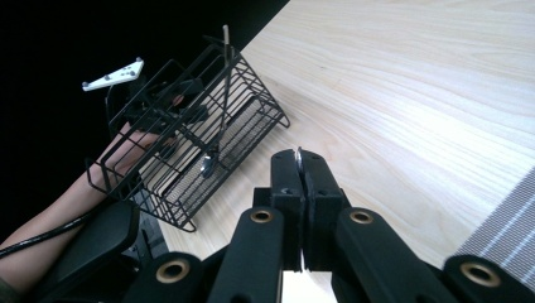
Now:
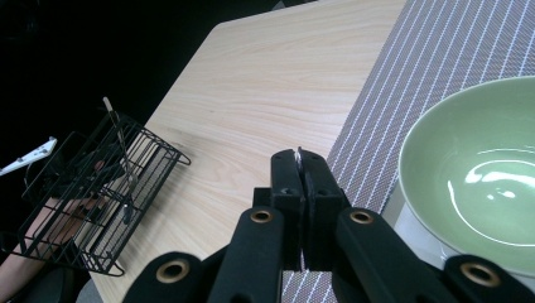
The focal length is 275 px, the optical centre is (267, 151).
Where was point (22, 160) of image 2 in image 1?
[108, 79]
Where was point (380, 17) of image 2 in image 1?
out of view
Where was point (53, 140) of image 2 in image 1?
[140, 62]
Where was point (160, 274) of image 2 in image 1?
on the gripper
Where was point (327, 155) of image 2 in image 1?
[521, 178]
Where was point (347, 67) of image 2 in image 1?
out of view
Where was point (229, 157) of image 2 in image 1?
[346, 134]
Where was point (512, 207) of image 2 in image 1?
out of view
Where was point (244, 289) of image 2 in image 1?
on the gripper
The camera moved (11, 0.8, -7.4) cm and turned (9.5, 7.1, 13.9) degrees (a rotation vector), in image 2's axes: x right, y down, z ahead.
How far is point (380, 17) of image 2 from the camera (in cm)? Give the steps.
Same point in image 1: out of view, so can't triangulate
Depth ≈ 37.8 cm
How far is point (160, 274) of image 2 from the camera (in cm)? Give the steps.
Same point in image 1: it moves with the camera, so can't triangulate
Depth ≈ 5.5 cm
